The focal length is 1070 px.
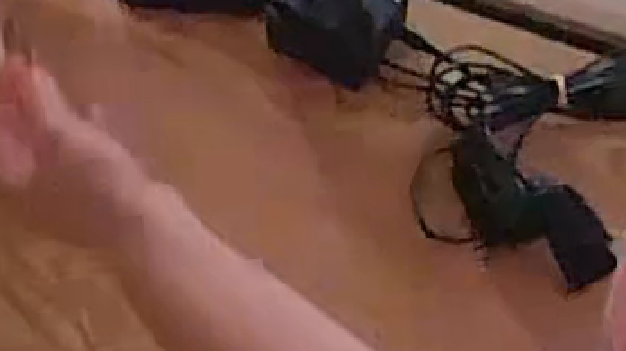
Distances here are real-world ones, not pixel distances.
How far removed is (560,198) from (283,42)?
0.712ft

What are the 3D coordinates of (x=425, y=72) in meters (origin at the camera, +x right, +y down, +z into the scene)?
(0.076, -0.070, 0.725)

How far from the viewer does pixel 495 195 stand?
710 millimetres

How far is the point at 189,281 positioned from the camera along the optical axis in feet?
1.653

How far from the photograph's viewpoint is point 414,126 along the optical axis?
72.1 centimetres

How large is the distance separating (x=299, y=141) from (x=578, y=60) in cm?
20.2

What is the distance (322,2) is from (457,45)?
9.9cm

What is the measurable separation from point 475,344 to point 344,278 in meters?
0.094

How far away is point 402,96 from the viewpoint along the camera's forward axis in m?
0.724

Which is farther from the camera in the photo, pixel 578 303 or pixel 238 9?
pixel 238 9

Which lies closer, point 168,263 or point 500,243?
point 168,263

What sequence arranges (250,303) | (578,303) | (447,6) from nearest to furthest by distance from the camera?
1. (250,303)
2. (578,303)
3. (447,6)

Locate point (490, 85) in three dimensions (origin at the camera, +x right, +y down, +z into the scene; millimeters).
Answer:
(121, -61, 726)

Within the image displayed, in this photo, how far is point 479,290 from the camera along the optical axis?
2.259 feet

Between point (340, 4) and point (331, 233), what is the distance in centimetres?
16.0

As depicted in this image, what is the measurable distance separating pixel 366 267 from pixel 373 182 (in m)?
0.058

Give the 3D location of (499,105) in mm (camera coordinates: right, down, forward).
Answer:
(127, -48, 723)

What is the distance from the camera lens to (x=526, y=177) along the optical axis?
0.711m

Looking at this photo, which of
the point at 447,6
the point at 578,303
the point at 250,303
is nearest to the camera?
the point at 250,303

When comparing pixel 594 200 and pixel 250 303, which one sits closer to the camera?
pixel 250 303

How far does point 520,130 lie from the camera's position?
2.359 feet

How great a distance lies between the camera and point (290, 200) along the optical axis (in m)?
0.708

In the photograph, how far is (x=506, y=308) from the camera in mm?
683
